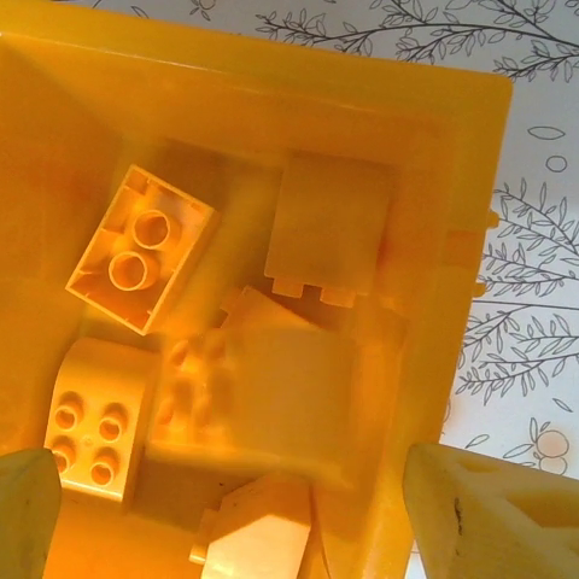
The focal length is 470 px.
For the orange bin at pixel (68, 95) and the orange-yellow plastic brick at pixel (335, 198), the object closer to the fingertips of the gripper is the orange-yellow plastic brick.
Carrying the orange-yellow plastic brick at pixel (335, 198) to the orange lego at pixel (134, 265) means a horizontal move to the left in the frame.
Vertical direction of the orange lego at pixel (134, 265) from the orange bin at pixel (68, 95) in the frame: down
